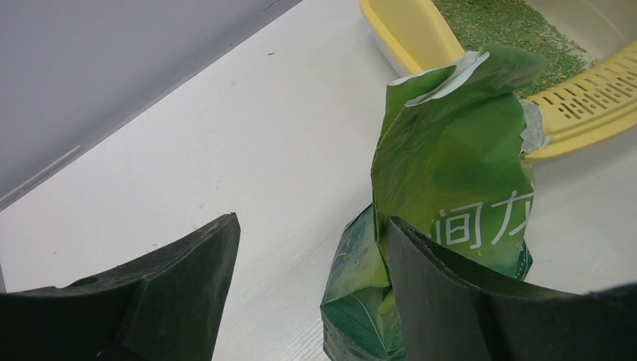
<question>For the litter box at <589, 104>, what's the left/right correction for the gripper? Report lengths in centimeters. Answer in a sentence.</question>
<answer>Centering the tool tip on the litter box at <589, 104> calls for a sideways translation of 26.3 cm right.</answer>
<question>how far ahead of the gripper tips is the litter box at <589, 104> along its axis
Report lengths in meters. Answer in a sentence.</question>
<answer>Along the tool axis, the litter box at <589, 104> sits beyond the tool tip by 0.180 m.</answer>
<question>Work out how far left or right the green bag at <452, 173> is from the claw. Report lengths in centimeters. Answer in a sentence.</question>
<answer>The lateral offset of the green bag at <452, 173> from the gripper fingertips is 7.9 cm right.</answer>
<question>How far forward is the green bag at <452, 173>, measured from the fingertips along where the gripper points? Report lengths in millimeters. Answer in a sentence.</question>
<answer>Along the gripper's pointing direction, the green bag at <452, 173> lies ahead of the fingertips by 42 mm.</answer>
